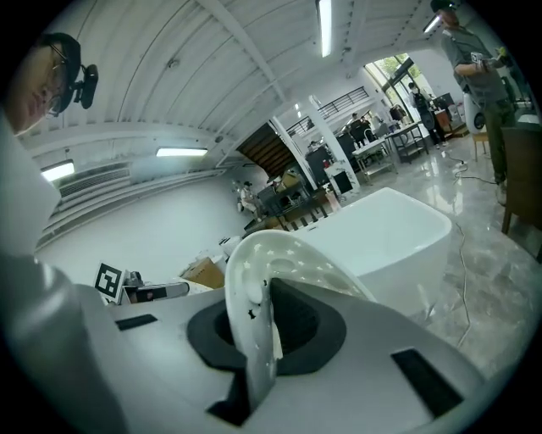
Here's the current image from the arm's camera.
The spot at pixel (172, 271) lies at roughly 217.1 centimetres from the camera.
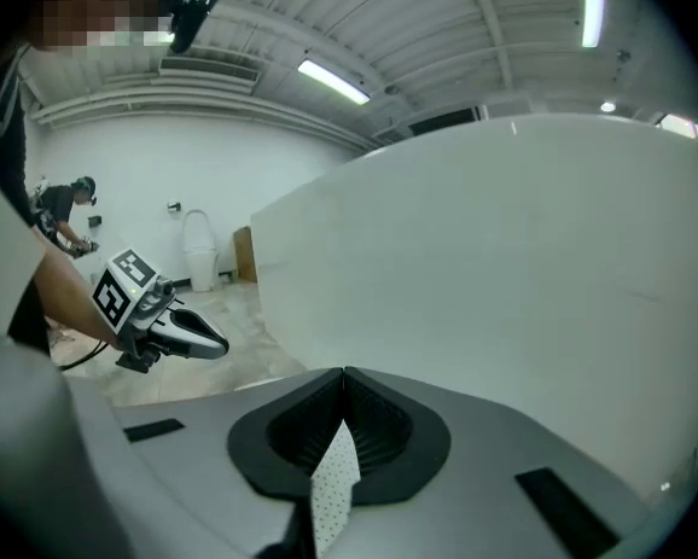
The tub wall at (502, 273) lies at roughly 18.2 centimetres from the camera.
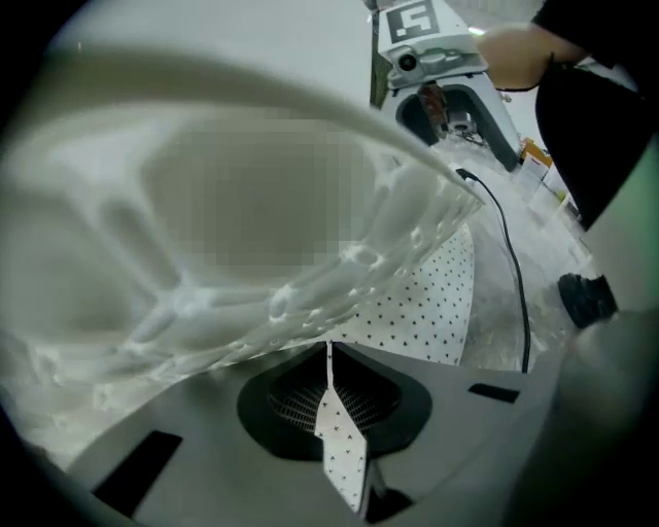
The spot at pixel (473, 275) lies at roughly 17.9 centimetres from the camera.
